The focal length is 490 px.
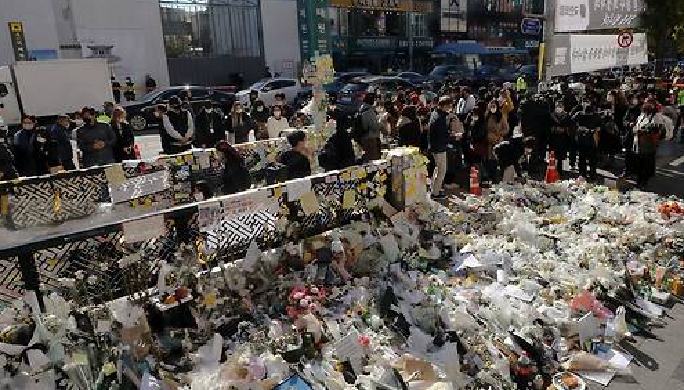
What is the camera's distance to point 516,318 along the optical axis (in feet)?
14.7

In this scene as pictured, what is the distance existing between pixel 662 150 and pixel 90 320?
12600 mm

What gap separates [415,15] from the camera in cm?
4184

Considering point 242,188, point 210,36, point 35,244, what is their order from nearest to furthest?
point 35,244 → point 242,188 → point 210,36

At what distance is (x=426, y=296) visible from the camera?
4.84m

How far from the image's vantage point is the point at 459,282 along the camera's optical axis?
17.2 ft

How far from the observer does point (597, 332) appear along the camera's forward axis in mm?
4425

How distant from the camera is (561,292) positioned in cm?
494

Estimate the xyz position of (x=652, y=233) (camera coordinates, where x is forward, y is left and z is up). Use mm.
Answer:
(6247, -4008, -489)

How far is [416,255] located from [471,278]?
0.75m

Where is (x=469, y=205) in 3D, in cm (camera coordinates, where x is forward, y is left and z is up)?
(735, -191, -15)

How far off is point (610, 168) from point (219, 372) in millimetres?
9331

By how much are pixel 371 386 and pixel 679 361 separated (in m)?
2.68

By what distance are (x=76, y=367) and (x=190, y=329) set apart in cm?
87

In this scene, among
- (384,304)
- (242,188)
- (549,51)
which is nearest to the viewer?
(384,304)

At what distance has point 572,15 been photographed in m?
11.8

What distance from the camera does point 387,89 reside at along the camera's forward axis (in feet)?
74.6

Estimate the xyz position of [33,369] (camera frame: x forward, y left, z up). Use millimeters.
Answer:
(3661, 2211, -1255)

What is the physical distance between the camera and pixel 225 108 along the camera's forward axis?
67.0 ft

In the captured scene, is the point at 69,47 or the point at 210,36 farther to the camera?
the point at 210,36

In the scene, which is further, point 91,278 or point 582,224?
point 582,224

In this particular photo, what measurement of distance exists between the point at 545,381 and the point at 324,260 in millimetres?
2302

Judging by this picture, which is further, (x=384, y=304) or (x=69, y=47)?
(x=69, y=47)
